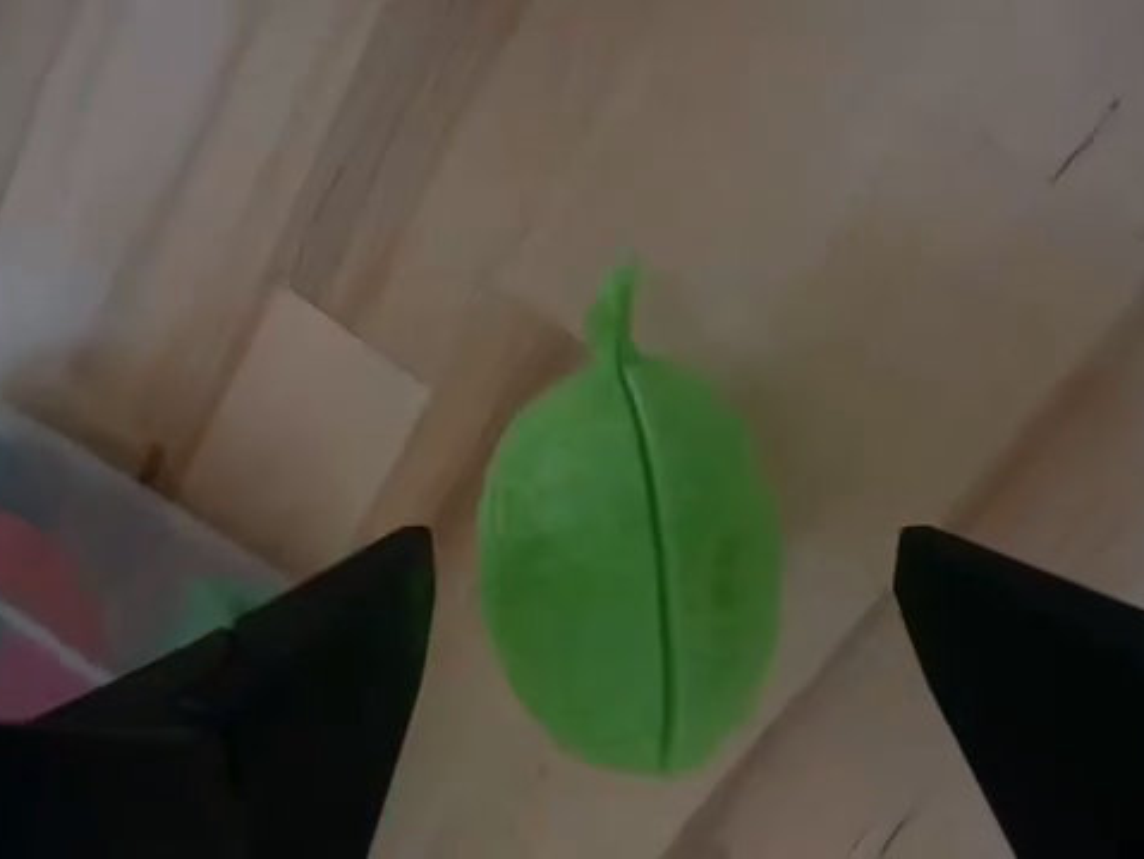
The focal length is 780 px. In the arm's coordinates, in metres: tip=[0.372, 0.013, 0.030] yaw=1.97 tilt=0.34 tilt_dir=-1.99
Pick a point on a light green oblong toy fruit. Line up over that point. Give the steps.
Light green oblong toy fruit: at (633, 585)
Going straight down, the gripper lands at: (680, 559)
Offset right in the image ≈ -0.007 m
Offset up in the image ≈ -0.004 m
Image right, in the arm's axes = (cos(yaw), sin(yaw)) = (cos(1.97), sin(1.97)) = (-0.389, 0.921)
Image up, in the arm's axes = (-sin(yaw), cos(yaw)) = (-0.921, -0.389)
Move = offset right * image right + offset up * image up = -0.007 * (-0.389, 0.921) + (-0.004) * (-0.921, -0.389) = (0.006, -0.005) m
New position = tip + move = (0.372, 0.013) + (0.006, -0.005) = (0.378, 0.008) m
Distance to move = sqrt(0.006^2 + (-0.005)^2) = 0.008 m
Lined up before moving (within 0.02 m)? 0.008 < 0.02, so yes
